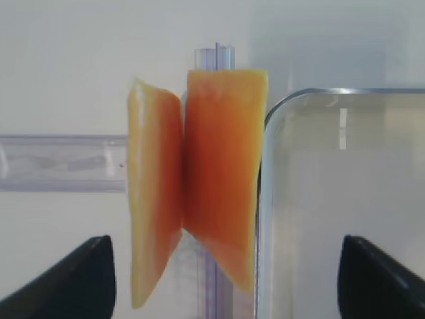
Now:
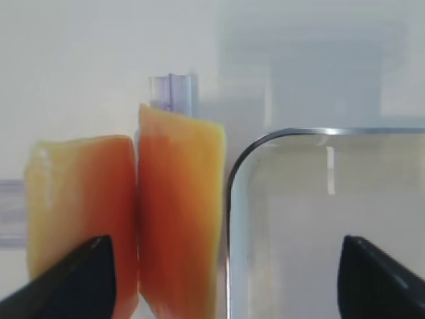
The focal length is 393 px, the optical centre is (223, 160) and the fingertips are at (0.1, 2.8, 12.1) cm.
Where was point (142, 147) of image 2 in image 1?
[190, 106]
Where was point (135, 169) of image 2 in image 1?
[182, 126]
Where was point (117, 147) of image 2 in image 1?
[174, 102]
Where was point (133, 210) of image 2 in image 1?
[181, 158]
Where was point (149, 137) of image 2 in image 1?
[198, 95]
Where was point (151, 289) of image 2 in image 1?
[196, 224]
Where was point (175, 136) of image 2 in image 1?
[224, 88]
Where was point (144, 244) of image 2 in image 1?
[189, 187]
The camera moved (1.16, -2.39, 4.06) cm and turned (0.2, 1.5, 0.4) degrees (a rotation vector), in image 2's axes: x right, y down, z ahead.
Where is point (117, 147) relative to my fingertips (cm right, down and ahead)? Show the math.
Same point in image 1: (174, 102)
Lens distortion: small
Corrected for the turn = (174, 102) rotated by (-0.2, -1.5, -0.4) degrees = (163, 104)
Parallax in x = 163 - 117 = 46 px
Pixels from centre = 163 - 223 = -60 px
Depth = (focal length * move right - pixels from centre * move ahead) / parallax = (393 * 1.16 - (-60) * 4.06) / 46 = (455.88 - (-243.6)) / 46 = 699.48 / 46 = 15.2 cm
Right of the camera = (x - centre x) * depth / focal length = (117 - 223) * 15.2 / 393 = -4.1 cm
Down from the camera = (y - centre y) * depth / focal length = (147 - 160) * 15.2 / 393 = -0.5 cm
From the fingertips = (right, down, depth) - fingertips = (-4.1, -0.5, 15.2) - (0.1, 2.8, 12.1) = (-4.2, -3.3, 3.1) cm
If I closed now, would that point be between the fingertips? no
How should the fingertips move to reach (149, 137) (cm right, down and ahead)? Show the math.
Same point in image 1: (198, 95)
Lens distortion: small
Corrected for the turn = (198, 95) rotated by (-0.2, -1.5, -0.4) degrees = (187, 96)
Parallax in y = 96 - 137 = -41 px
Pixels from centre = 96 - 160 = -64 px
Depth = (focal length * move down - pixels from centre * move ahead) / parallax = (393 * (-2.39) - (-64) * 4.06) / (-41) = (-939.27 - (-259.84)) / (-41) = -679.43 / (-41) = 16.6 cm
Right of the camera = (x - centre x) * depth / focal length = (149 - 223) * 16.6 / 393 = -3.1 cm
Down from the camera = (y - centre y) * depth / focal length = (137 - 160) * 16.6 / 393 = -1.0 cm
From the fingertips = (right, down, depth) - fingertips = (-3.1, -1.0, 16.6) - (0.1, 2.8, 12.1) = (-3.2, -3.8, 4.5) cm
If I closed now, would that point be between the fingertips? no
